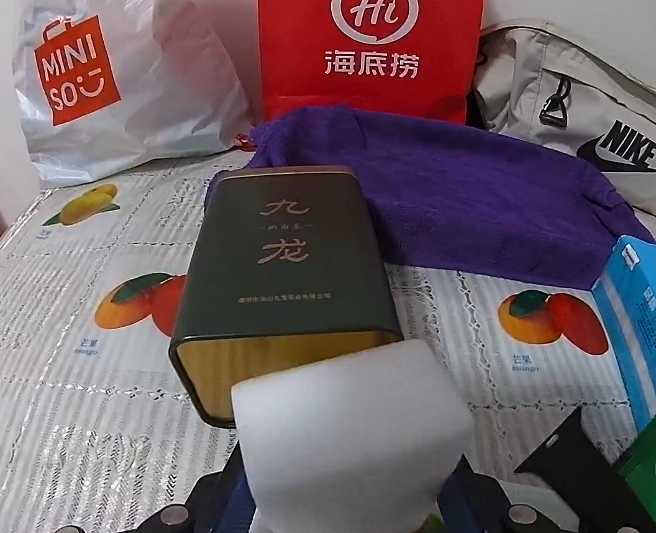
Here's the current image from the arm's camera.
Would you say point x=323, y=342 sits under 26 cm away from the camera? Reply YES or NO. YES.
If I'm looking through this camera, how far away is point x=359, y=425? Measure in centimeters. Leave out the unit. 7.0
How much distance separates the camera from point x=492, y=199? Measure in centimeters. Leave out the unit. 31.4
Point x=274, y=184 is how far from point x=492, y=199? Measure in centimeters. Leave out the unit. 21.2
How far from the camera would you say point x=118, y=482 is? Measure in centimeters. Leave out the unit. 12.8
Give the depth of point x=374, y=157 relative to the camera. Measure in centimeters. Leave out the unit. 36.6
